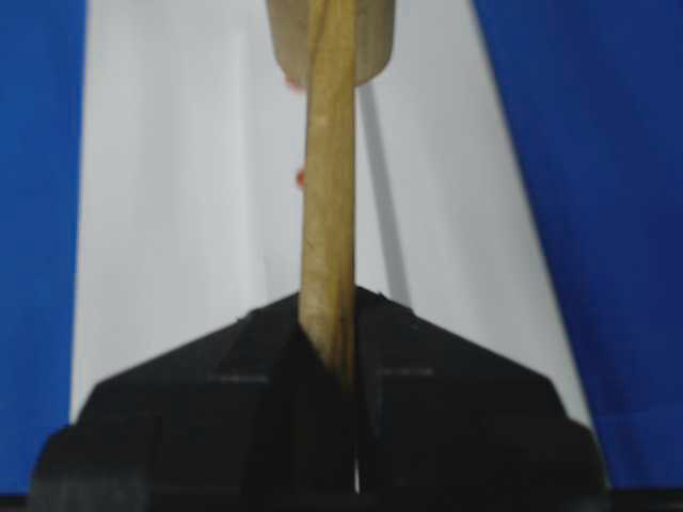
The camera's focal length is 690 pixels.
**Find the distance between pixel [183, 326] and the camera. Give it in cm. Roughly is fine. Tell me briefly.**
Close to 30 centimetres.

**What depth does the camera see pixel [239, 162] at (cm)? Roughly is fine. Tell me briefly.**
I'd say 34 centimetres.

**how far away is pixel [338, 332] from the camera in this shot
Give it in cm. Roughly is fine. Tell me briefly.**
The camera is 13 centimetres from pixel [338, 332].

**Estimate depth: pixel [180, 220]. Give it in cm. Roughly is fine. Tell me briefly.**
33 centimetres.

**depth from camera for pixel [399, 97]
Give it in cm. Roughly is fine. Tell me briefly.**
I'd estimate 37 centimetres.

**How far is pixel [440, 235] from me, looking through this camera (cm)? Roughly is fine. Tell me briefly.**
33 centimetres.

